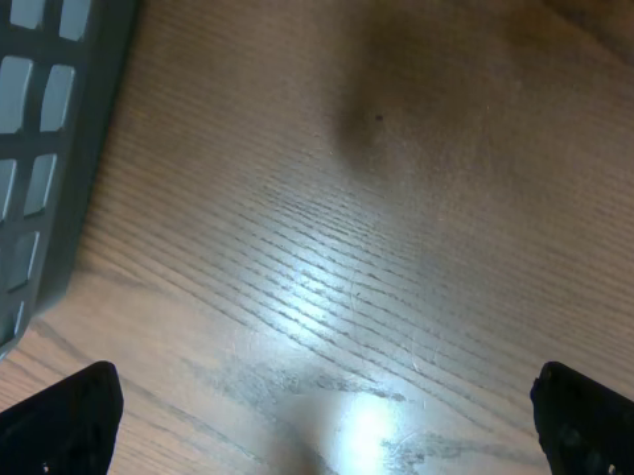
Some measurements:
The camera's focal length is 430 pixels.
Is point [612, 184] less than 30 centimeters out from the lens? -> yes
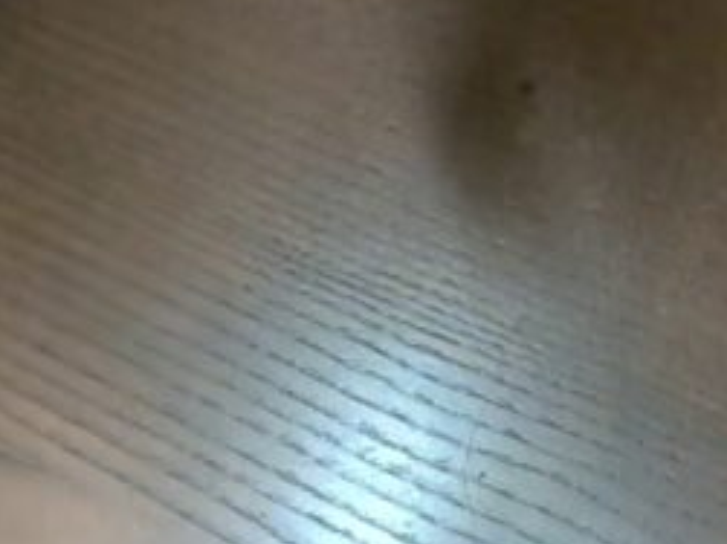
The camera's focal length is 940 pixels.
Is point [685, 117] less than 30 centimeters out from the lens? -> yes
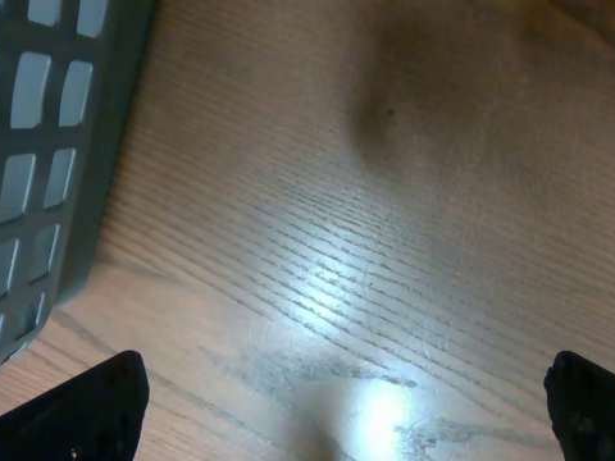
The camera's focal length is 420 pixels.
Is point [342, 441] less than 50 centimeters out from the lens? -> yes
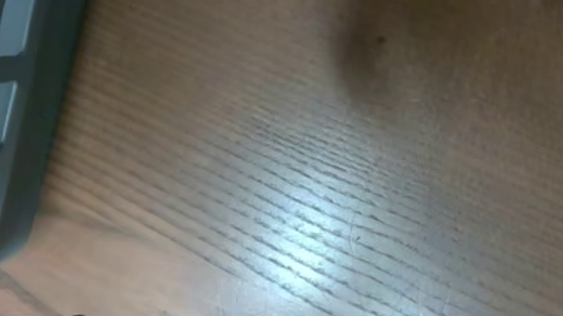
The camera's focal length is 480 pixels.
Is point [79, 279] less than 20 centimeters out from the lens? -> no
